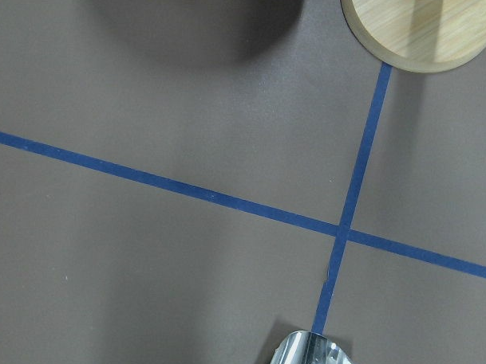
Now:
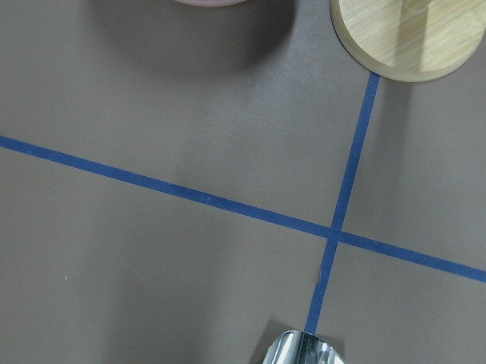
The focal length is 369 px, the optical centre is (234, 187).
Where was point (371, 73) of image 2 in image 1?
[383, 64]
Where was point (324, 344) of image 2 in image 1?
[332, 344]
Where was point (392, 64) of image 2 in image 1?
[405, 54]
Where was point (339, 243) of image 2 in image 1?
[348, 241]
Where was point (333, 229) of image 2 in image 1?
[341, 227]
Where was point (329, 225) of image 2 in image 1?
[337, 223]
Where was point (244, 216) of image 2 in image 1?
[249, 213]
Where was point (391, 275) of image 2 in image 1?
[401, 275]
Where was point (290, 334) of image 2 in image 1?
[297, 334]
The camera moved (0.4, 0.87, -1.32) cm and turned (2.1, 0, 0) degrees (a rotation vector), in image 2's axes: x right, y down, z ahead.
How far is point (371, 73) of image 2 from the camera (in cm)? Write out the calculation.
In image 1: (383, 64)
Lens distortion: small
Without the rotation = (383, 64) rotated by (-2.1, 0, 0) degrees = (381, 79)
Disparity in x = 381 - 371 = 10 px
Pixels from centre = 381 - 234 = 147 px
Depth = (focal length * move right - pixels from centre * move ahead) / disparity = (369 * 0.4 - 147 * (-1.32)) / 10 = (147.6 - (-194.04)) / 10 = 341.64 / 10 = 34.2 cm
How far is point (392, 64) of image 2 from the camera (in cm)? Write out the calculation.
In image 1: (405, 54)
Lens distortion: small
Without the rotation = (405, 54) rotated by (-2.1, 0, 0) degrees = (403, 69)
Disparity in x = 403 - 392 = 11 px
Pixels from centre = 403 - 234 = 169 px
Depth = (focal length * move right - pixels from centre * move ahead) / disparity = (369 * 0.4 - 169 * (-1.32)) / 11 = (147.6 - (-223.08)) / 11 = 370.68 / 11 = 33.7 cm
